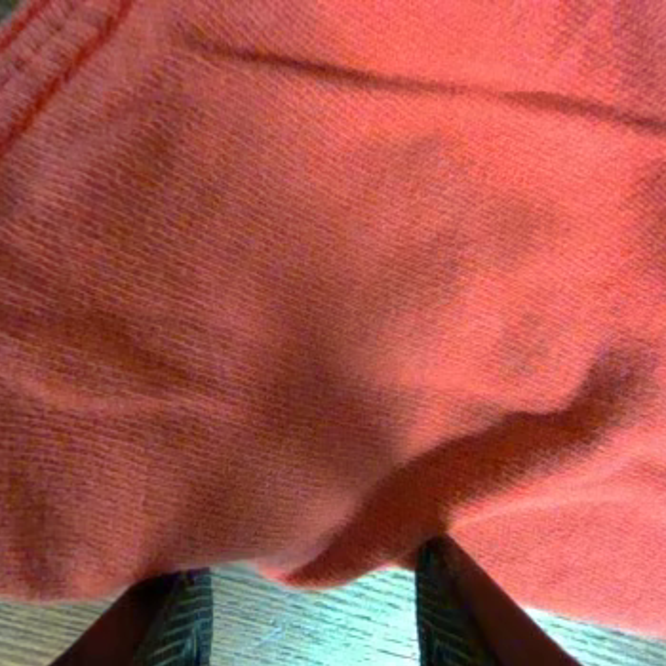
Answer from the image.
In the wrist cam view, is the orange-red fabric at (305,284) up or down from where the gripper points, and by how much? up by 1.6 inches
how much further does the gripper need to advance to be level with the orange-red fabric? 0.5 inches
